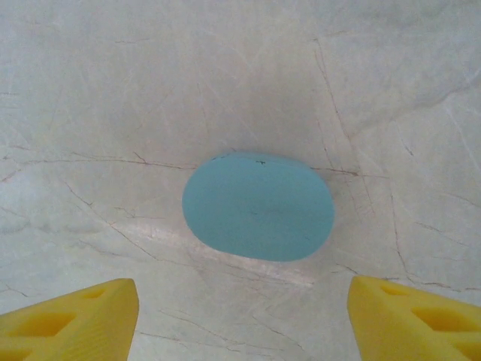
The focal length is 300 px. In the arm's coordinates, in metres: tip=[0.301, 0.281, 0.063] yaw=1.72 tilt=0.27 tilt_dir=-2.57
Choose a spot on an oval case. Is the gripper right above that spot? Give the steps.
Oval case: at (259, 207)
Spot straight below the gripper: (249, 251)
Offset right in the image ≈ 0.004 m
Offset up in the image ≈ 0.021 m
Image right, in the arm's axes = (cos(yaw), sin(yaw)) = (cos(1.72), sin(1.72)) = (-0.149, 0.989)
Image up, in the arm's axes = (-sin(yaw), cos(yaw)) = (-0.989, -0.149)
Move = offset right * image right + offset up * image up = 0.004 * (-0.149, 0.989) + 0.021 * (-0.989, -0.149) = (-0.021, 0.001) m
Goal = tip + move = (0.301, 0.281) + (-0.021, 0.001) = (0.280, 0.282) m
Length of the move = sqrt((-0.021)^2 + 0.001^2) = 0.021 m
Lined up (within 0.02 m)? 0.021 >= 0.02, so no
